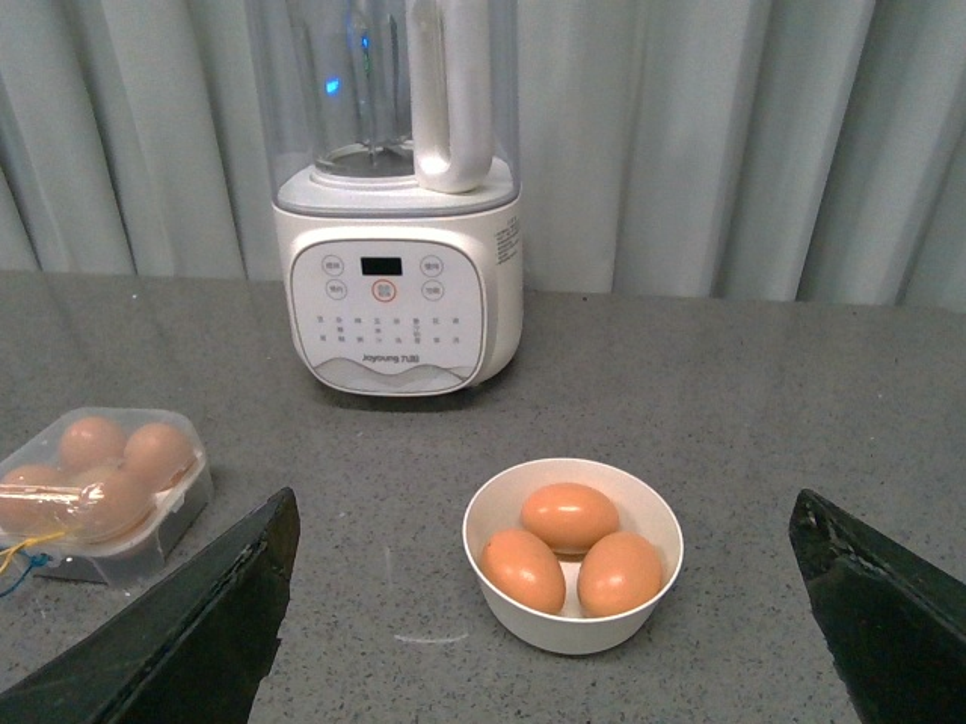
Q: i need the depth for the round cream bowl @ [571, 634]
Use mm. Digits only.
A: 293
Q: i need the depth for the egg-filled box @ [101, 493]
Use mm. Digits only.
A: 342
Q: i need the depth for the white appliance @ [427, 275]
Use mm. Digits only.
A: 436
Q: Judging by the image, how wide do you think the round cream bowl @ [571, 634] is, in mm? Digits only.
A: 117
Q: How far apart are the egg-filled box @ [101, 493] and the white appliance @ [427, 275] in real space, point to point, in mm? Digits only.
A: 246
